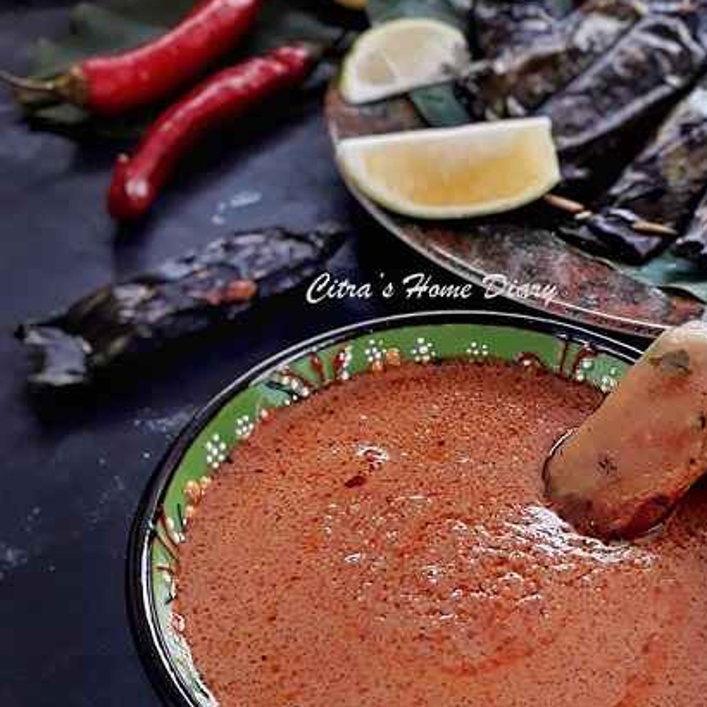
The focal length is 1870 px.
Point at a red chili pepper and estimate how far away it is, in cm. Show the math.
Pixel: (199, 123)
Opposite edges: (107, 199), (304, 45)
Apparent span = sqrt((304 - 107)^2 + (199 - 45)^2) = 250 px
True span: about 8.4 cm
Depth = focal length * true span / apparent span = 1870 * 8.4 / 250 = 62.8 cm
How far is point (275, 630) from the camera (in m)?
0.42
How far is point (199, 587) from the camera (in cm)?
43.1
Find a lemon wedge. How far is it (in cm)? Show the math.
Pixel: (454, 168)
Opposite edges: (342, 175), (557, 162)
Apparent span = sqrt((557 - 342)^2 + (175 - 162)^2) = 215 px
True span: about 6.6 cm
Depth = focal length * true span / apparent span = 1870 * 6.6 / 215 = 57.4 cm
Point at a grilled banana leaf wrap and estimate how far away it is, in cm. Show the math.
Pixel: (173, 300)
Opposite edges: (31, 376), (342, 231)
Apparent span = sqrt((342 - 31)^2 + (376 - 231)^2) = 343 px
True span: about 10.0 cm
Depth = focal length * true span / apparent span = 1870 * 10.0 / 343 = 54.5 cm
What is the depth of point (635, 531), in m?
0.44
